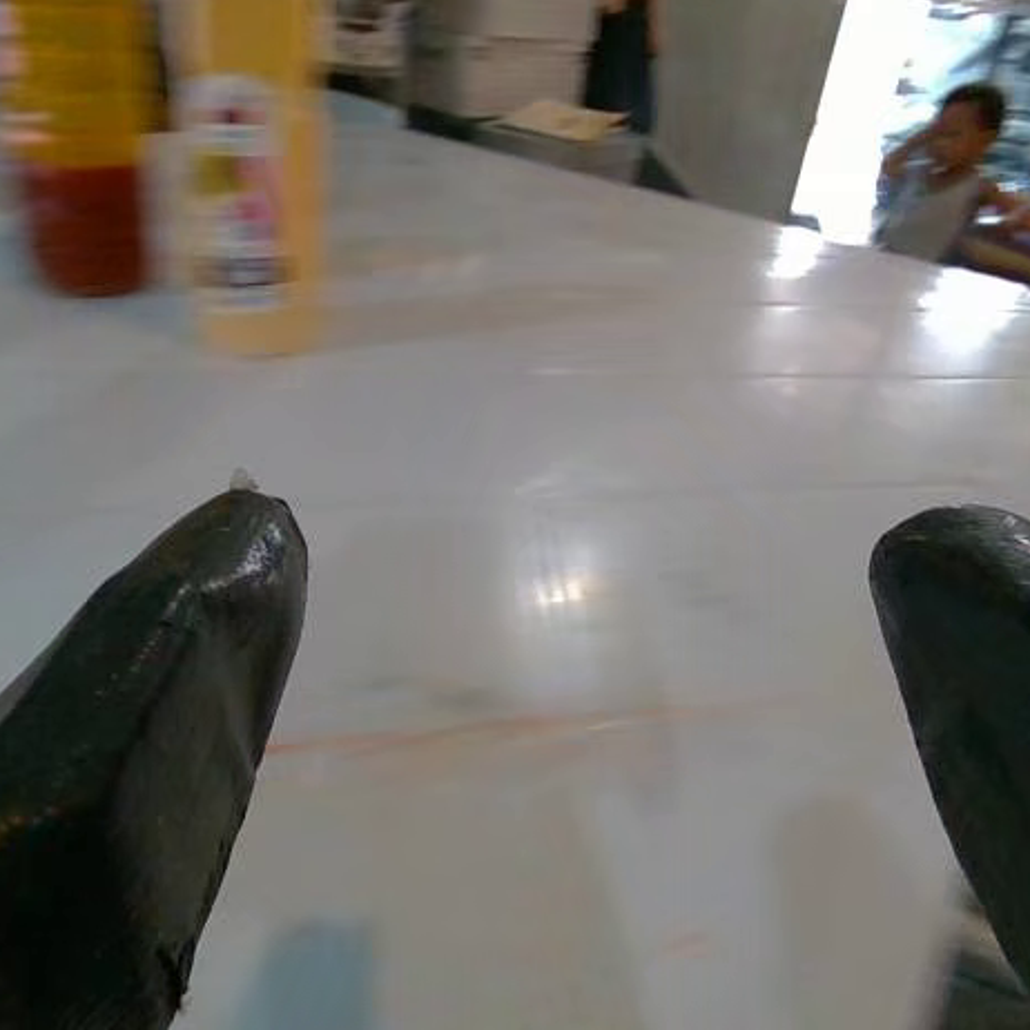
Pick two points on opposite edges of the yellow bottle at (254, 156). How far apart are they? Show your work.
True size ≈ 5.1 cm
Endpoints: (185, 159), (319, 154)
Size in pixels = sqrt((319 - 185)^2 + (159 - 154)^2) = 134 px
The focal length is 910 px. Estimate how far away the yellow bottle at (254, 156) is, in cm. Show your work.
Depth = focal length * true size / size in pixels = 910 * 5.1 / 134 = 34.6 cm
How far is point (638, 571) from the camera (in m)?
0.288
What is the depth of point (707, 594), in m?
0.282
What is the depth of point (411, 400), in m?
0.380
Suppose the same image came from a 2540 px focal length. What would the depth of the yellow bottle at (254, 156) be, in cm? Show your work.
Depth = focal length * true size / size in pixels = 2540 * 5.1 / 134 = 96.7 cm
